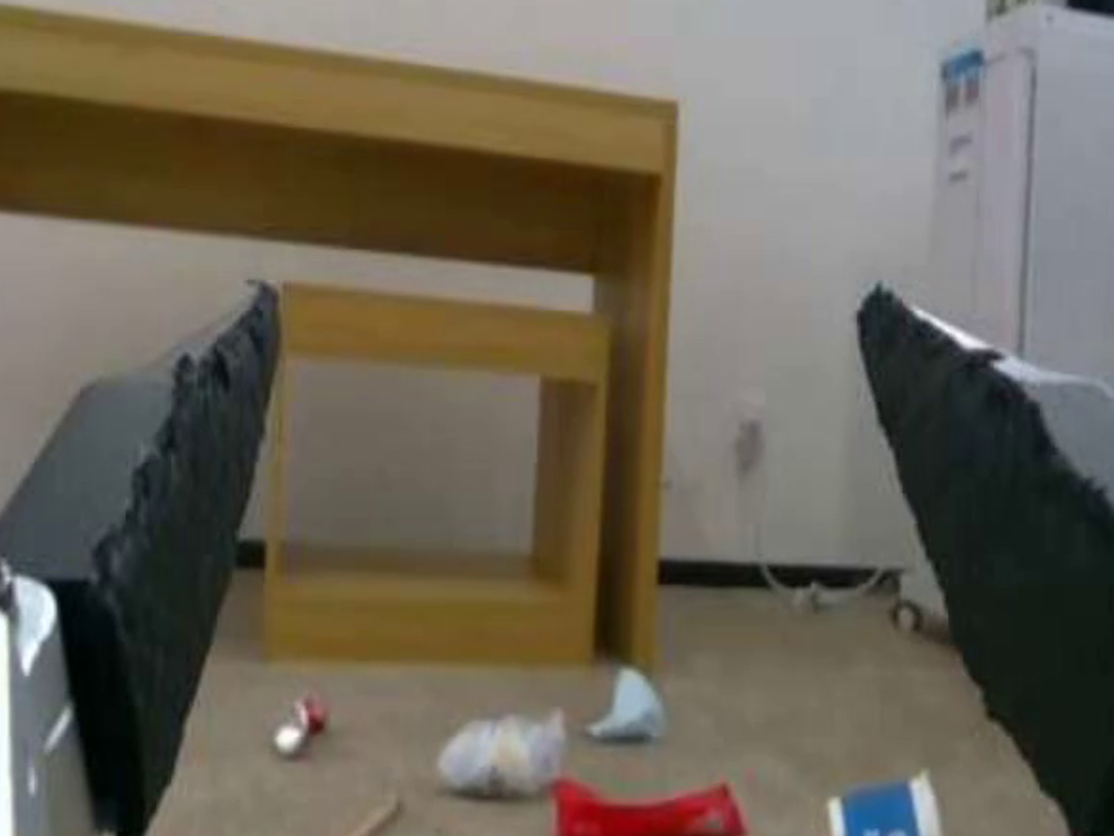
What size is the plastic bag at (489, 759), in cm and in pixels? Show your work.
Actual size ≈ 15.4 cm
Edges: (438, 765), (563, 751)
Apparent size = √((563 − 438)² + (765 − 751)²) = 126 px
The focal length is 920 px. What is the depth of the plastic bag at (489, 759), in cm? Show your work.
Depth = focal length × actual size ÷ apparent size = 920 × 15.4 ÷ 126 = 112.4 cm
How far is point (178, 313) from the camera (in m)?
2.071
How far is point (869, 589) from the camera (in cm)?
236.9
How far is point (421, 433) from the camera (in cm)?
217.1
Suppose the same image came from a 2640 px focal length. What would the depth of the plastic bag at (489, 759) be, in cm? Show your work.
Depth = focal length × actual size ÷ apparent size = 2640 × 15.4 ÷ 126 = 322.7 cm
